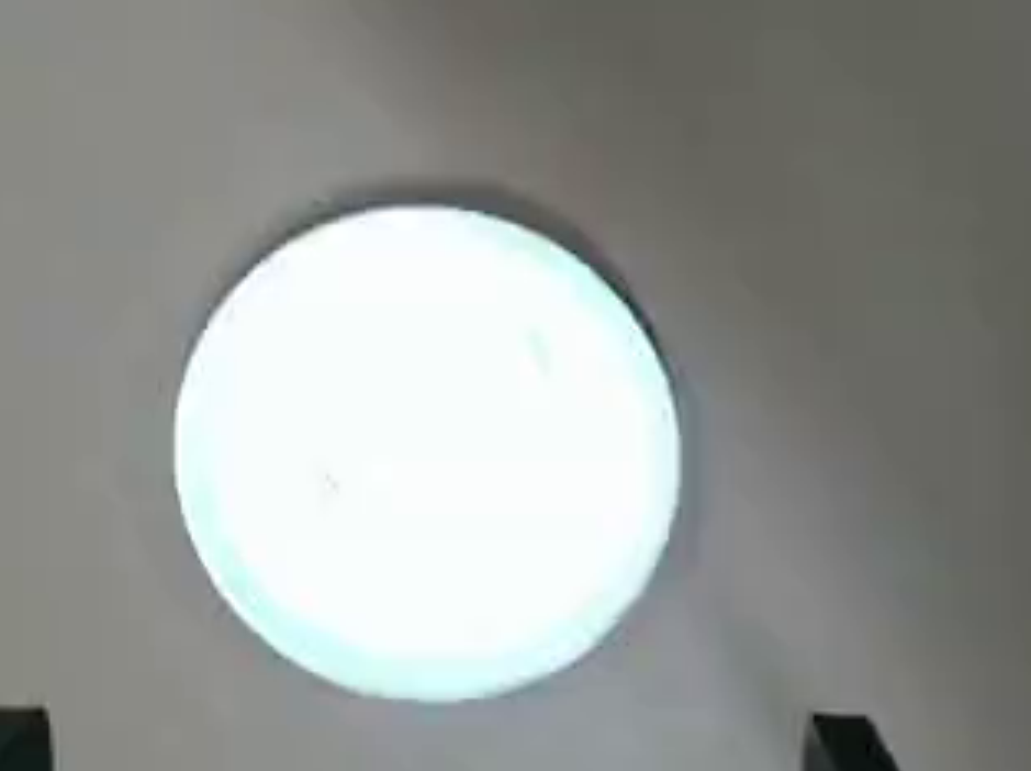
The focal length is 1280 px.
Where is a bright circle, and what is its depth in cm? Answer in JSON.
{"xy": [426, 426], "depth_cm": 47.9}
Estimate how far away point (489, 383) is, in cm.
47.5
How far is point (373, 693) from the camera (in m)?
0.485
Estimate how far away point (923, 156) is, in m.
0.467
